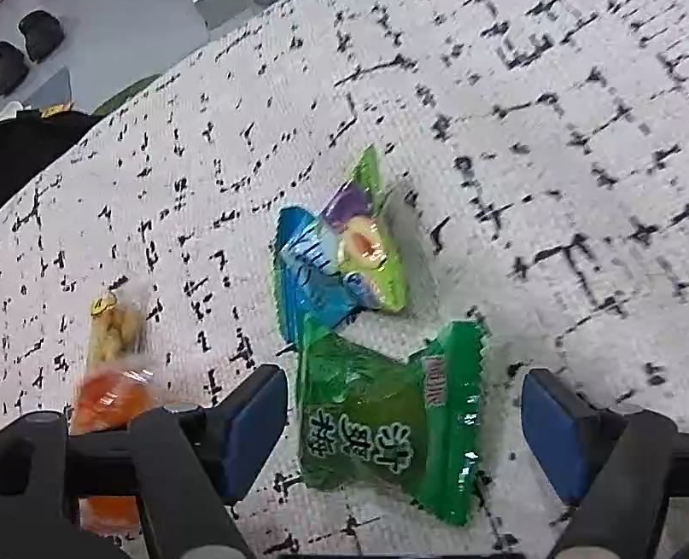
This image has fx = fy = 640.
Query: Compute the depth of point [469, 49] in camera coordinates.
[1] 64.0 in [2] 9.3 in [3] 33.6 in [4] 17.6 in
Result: [2]
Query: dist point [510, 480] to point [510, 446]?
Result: 0.4 in
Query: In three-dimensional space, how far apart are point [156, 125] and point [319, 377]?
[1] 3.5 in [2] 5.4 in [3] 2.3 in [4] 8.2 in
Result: [4]
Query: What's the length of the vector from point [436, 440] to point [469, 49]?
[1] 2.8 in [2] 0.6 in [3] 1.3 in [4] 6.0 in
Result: [4]
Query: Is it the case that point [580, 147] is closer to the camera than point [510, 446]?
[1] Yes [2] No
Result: [2]
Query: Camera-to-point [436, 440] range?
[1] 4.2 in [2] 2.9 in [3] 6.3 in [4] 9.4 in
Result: [3]
